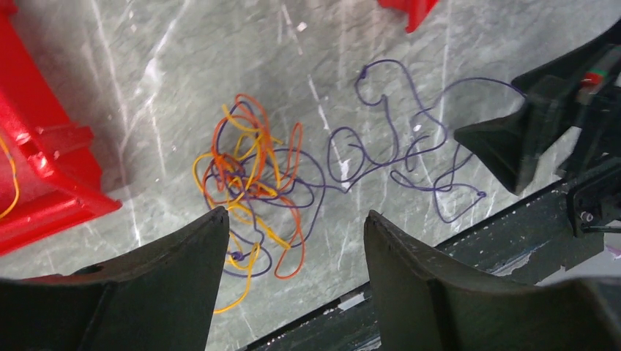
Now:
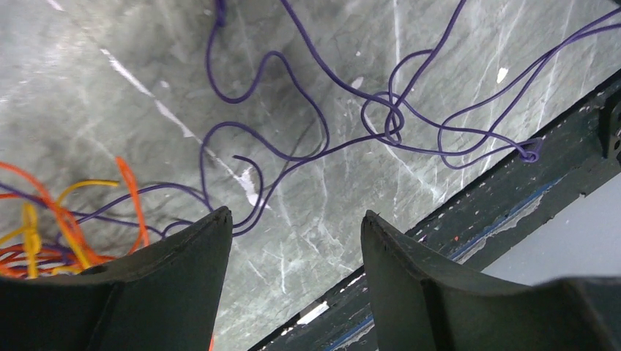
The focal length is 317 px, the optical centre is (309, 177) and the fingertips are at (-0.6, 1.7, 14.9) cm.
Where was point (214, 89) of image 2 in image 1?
[347, 108]
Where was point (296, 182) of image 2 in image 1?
[371, 179]
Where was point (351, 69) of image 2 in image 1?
[416, 119]
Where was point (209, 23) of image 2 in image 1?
[356, 76]
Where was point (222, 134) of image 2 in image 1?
[342, 133]
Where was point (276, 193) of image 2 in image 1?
[358, 182]
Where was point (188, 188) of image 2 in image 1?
[313, 160]
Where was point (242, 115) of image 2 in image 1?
[355, 126]
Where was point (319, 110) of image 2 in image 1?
[397, 136]
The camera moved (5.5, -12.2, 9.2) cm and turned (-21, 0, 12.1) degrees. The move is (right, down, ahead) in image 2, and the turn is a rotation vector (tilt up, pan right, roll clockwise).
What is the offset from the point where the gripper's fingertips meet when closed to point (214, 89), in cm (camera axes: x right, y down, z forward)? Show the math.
Same point in image 1: (347, 108)
Lens distortion: small
With the camera's turn undone = (347, 108) rotated by (21, 0, -12.1) degrees = (322, -38)
Disparity in y = -38 − 89 = -127 px
Pixels from centre = -38 − 177 = -215 px
Depth = (focal length × move down − pixels from centre × move ahead) ÷ disparity = (317 × (-12.2) − (-215) × 9.2) ÷ (-127) = (-3867.4 − (-1978)) ÷ (-127) = -1889.4 ÷ (-127) = 14.9 cm
Right of the camera = (x − centre x) × depth ÷ focal length = (214 − 309) × 14.9 ÷ 317 = -4.5 cm
Down from the camera = (y − centre y) × depth ÷ focal length = (89 − 177) × 14.9 ÷ 317 = -4.1 cm
From the fingertips = (right, down, depth) − fingertips = (-4.5, -4.1, 14.9) − (-0.6, 1.7, 14.9) = (-3.9, -5.8, 0.0) cm
If I closed now, would that point be between the fingertips? no
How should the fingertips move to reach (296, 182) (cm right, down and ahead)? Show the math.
Same point in image 1: (371, 179)
Lens distortion: small
With the camera's turn undone = (371, 179) rotated by (21, 0, -12.1) degrees = (362, 44)
Disparity in y = 44 − 182 = -138 px
Pixels from centre = 44 − 177 = -133 px
Depth = (focal length × move down − pixels from centre × move ahead) ÷ disparity = (317 × (-12.2) − (-133) × 9.2) ÷ (-138) = (-3867.4 − (-1223.6)) ÷ (-138) = -2643.8 ÷ (-138) = 19.2 cm
Right of the camera = (x − centre x) × depth ÷ focal length = (296 − 309) × 19.2 ÷ 317 = -0.8 cm
Down from the camera = (y − centre y) × depth ÷ focal length = (182 − 177) × 19.2 ÷ 317 = 0.3 cm
From the fingertips = (right, down, depth) − fingertips = (-0.8, 0.3, 19.2) − (-0.6, 1.7, 14.9) = (-0.2, -1.4, 4.3) cm
If I closed now, would that point be between the fingertips? no
